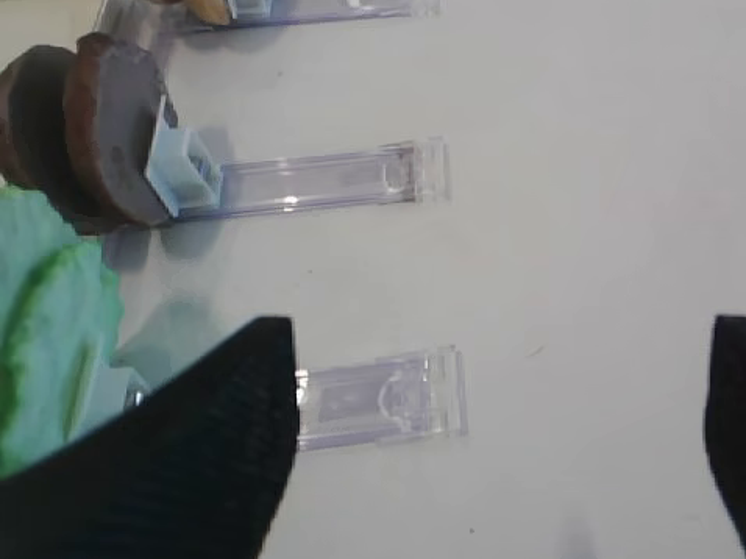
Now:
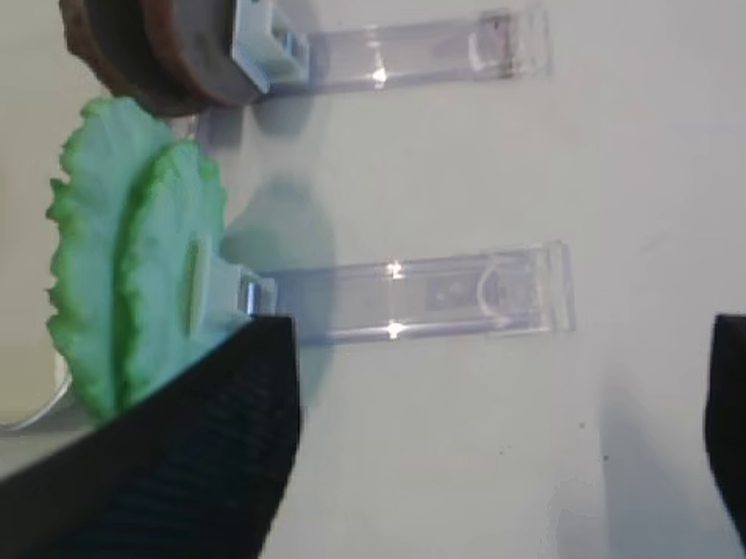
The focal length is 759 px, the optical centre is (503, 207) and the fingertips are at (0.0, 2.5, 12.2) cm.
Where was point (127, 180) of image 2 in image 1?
[29, 262]
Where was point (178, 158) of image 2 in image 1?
[82, 255]
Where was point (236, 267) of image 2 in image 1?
[126, 371]
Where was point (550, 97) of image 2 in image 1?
[448, 218]
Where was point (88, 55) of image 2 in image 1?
[4, 163]
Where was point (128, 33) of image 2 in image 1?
[47, 148]
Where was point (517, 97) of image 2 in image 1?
[417, 219]
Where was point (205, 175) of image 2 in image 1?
[105, 281]
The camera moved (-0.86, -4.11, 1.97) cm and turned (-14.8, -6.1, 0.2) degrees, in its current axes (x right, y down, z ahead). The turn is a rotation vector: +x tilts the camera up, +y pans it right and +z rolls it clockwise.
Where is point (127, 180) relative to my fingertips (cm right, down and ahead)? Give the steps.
Same point in image 1: (29, 262)
Lens distortion: small
Corrected for the turn = (29, 262) rotated by (14.8, 6.1, -0.2) degrees = (129, 68)
Parallax in y = 68 − 180 = -112 px
Pixels from centre = 68 − 207 = -139 px
Depth = (focal length × move down − pixels from centre × move ahead) / parallax = (759 × (-4.11) − (-139) × 1.97) / (-112) = (-3119.49 − (-273.83)) / (-112) = -2845.66 / (-112) = 25.4 cm
Right of the camera = (x − centre x) × depth / focal length = (127 − 503) × 25.4 / 759 = -12.6 cm
Down from the camera = (y − centre y) × depth / focal length = (180 − 207) × 25.4 / 759 = -0.9 cm
From the fingertips = (right, down, depth) − fingertips = (-12.6, -0.9, 25.4) − (0.0, 2.5, 12.2) = (-12.6, -3.4, 13.2) cm
Between the fingers? no
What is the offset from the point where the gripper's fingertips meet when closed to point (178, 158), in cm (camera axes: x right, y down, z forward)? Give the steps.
Same point in image 1: (82, 255)
Lens distortion: small
Corrected for the turn = (82, 255) rotated by (14.8, 6.1, -0.2) degrees = (176, 61)
Parallax in y = 61 − 158 = -97 px
Pixels from centre = 61 − 207 = -146 px
Depth = (focal length × move down − pixels from centre × move ahead) / parallax = (759 × (-4.11) − (-146) × 1.97) / (-97) = (-3119.49 − (-287.62)) / (-97) = -2831.87 / (-97) = 29.2 cm
Right of the camera = (x − centre x) × depth / focal length = (178 − 503) × 29.2 / 759 = -12.5 cm
Down from the camera = (y − centre y) × depth / focal length = (158 − 207) × 29.2 / 759 = -1.9 cm
From the fingertips = (right, down, depth) − fingertips = (-12.5, -1.9, 29.2) − (0.0, 2.5, 12.2) = (-12.5, -4.4, 17.0) cm
Between the fingers? no
